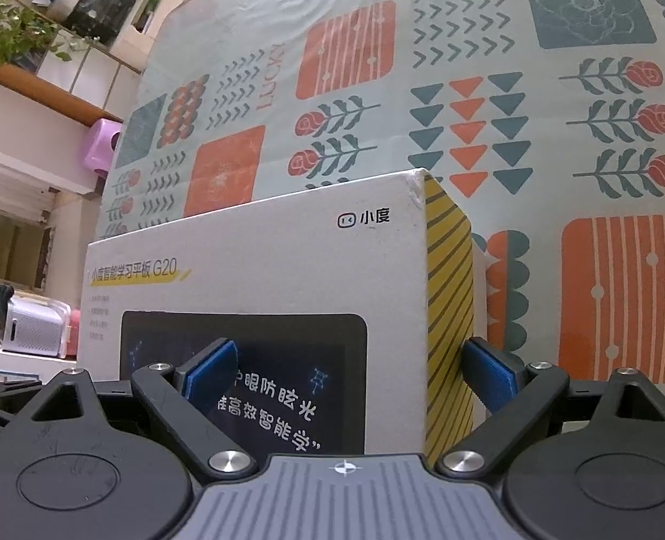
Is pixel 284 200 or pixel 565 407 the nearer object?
pixel 565 407

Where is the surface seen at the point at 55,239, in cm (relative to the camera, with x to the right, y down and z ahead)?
(-223.1, -20.7, 264.1)

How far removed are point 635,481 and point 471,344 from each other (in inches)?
3.24

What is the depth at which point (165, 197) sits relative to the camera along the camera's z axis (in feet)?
1.418

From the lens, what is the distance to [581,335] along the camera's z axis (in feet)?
0.649

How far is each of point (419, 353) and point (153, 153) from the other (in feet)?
1.593

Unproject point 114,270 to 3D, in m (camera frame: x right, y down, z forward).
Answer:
(-0.122, 0.002, 0.200)

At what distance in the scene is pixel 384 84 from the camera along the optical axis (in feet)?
0.998

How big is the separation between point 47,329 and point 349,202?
2.180 metres

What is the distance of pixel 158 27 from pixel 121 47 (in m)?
0.297

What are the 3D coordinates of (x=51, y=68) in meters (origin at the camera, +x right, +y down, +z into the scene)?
(-1.593, -1.087, 1.606)

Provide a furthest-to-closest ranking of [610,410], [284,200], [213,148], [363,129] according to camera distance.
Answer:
[213,148] → [363,129] → [284,200] → [610,410]

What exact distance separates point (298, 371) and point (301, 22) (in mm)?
397

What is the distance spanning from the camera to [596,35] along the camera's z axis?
0.698 feet

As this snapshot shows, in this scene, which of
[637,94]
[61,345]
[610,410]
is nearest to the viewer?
[610,410]

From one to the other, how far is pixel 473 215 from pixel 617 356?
12.9 cm

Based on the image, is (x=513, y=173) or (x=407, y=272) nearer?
(x=407, y=272)

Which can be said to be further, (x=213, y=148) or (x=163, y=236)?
(x=213, y=148)

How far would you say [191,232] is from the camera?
0.164 m

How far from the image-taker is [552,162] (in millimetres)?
223

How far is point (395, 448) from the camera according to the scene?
0.343ft

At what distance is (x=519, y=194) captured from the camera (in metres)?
0.232

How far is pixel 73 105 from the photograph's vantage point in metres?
1.844
